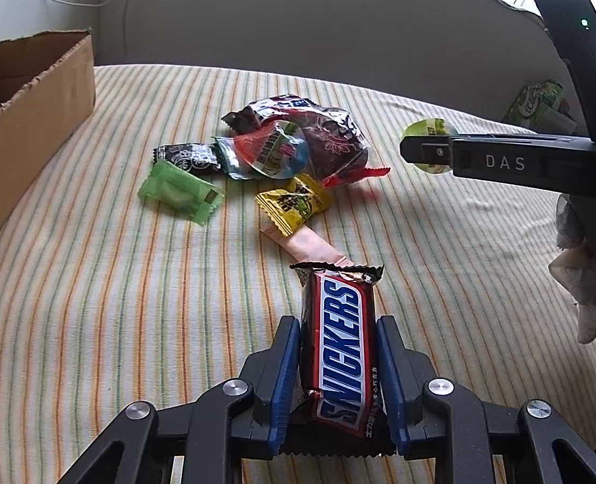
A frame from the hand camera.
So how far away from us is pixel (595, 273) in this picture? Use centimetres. 12.1 cm
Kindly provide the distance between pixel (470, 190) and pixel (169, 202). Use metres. 0.225 m
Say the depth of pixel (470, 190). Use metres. 0.242 m
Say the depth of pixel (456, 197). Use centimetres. 23.1 cm
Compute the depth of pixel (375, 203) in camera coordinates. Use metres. 0.204 m
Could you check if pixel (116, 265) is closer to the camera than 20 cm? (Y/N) Y
